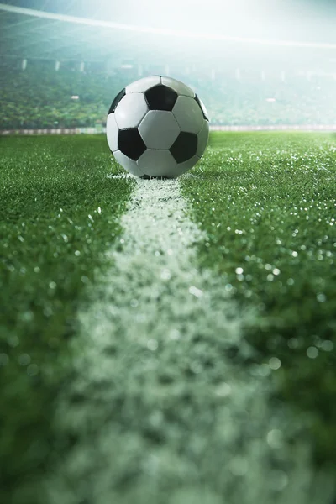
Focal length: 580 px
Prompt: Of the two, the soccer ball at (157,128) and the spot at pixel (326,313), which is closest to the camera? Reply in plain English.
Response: Checking the soccer ball at (157,128) against the spot at pixel (326,313), the one with less depth is the spot at pixel (326,313).

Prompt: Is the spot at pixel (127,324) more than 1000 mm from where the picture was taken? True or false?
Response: false

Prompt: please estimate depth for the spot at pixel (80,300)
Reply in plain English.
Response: The spot at pixel (80,300) has a depth from the camera of 734 mm.

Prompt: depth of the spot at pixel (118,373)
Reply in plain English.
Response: As far as I can tell, the spot at pixel (118,373) is 644 mm from the camera.

